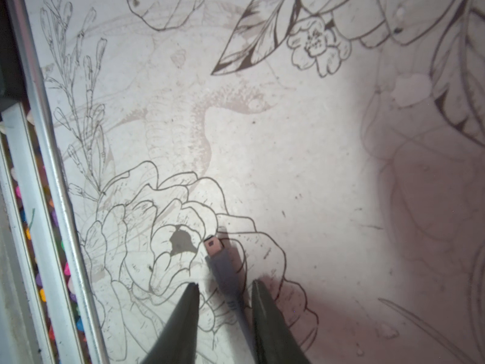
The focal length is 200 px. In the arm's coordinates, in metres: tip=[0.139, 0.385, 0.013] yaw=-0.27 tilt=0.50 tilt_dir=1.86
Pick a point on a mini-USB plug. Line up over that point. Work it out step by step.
Mini-USB plug: pixel (217, 255)
Going straight down, the gripper lands at: (228, 291)
Offset right in the image ≈ -0.005 m
Offset up in the image ≈ 0.016 m
Image right, in the arm's axes = (cos(yaw), sin(yaw)) = (cos(-0.27), sin(-0.27)) = (0.964, -0.267)
Image up, in the arm's axes = (-sin(yaw), cos(yaw)) = (0.267, 0.964)
Move = offset right × image right + offset up × image up = -0.005 × (0.964, -0.267) + 0.016 × (0.267, 0.964) = (-0.001, 0.017) m
New position = tip + move = (0.139, 0.385) + (-0.001, 0.017) = (0.138, 0.402) m
Length of the move = √((-0.001)² + 0.017²) = 0.017 m
Lined up before moving (within 0.02 m)? 0.017 < 0.02, so yes
